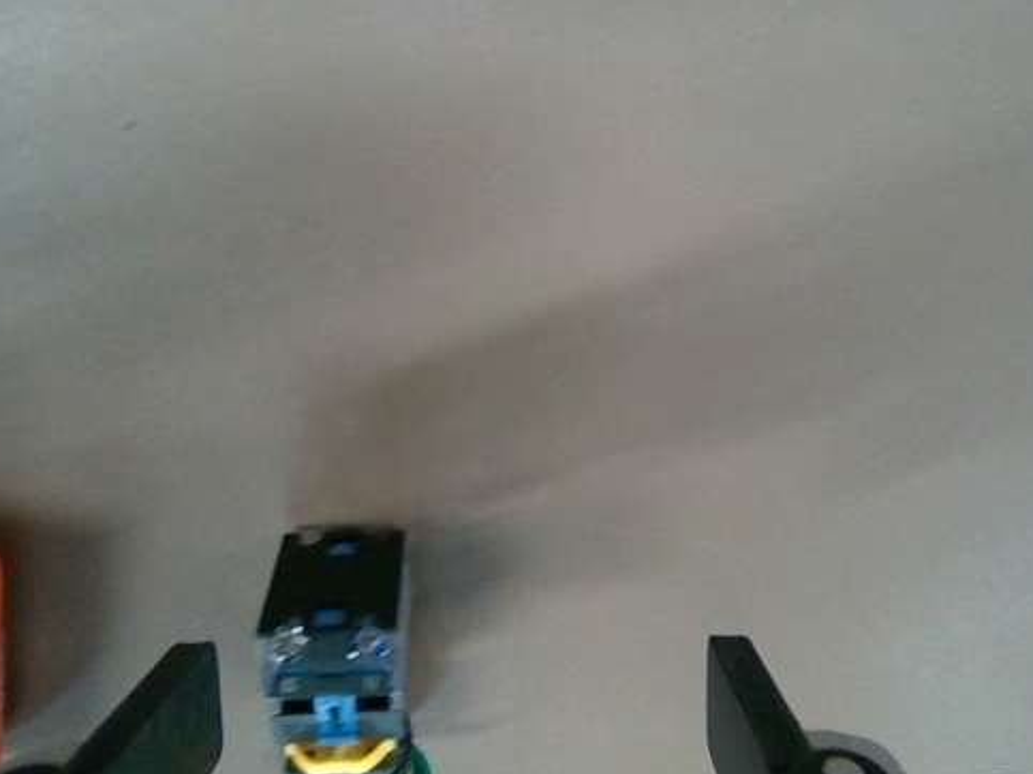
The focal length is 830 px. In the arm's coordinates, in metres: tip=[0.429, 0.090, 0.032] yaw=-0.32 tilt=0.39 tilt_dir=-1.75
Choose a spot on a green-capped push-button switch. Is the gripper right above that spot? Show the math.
Green-capped push-button switch: pixel (334, 625)
Spot straight below the gripper: (466, 522)
Gap right in the image ≈ -0.027 m
Gap up in the image ≈ -0.001 m
Image right, in the arm's axes = (cos(yaw), sin(yaw)) = (cos(-0.32), sin(-0.32)) = (0.949, -0.315)
Image up, in the arm's axes = (-sin(yaw), cos(yaw)) = (0.315, 0.949)
Move = gap right · image right + gap up · image up = -0.027 · (0.949, -0.315) + (-0.001) · (0.315, 0.949) = (-0.026, 0.008) m
Goal = tip + move = (0.429, 0.090) + (-0.026, 0.008) = (0.403, 0.098) m
Distance to move = √((-0.026)² + 0.008²) = 0.027 m
Lined up (within 0.02 m)? 0.027 ≥ 0.02, so no
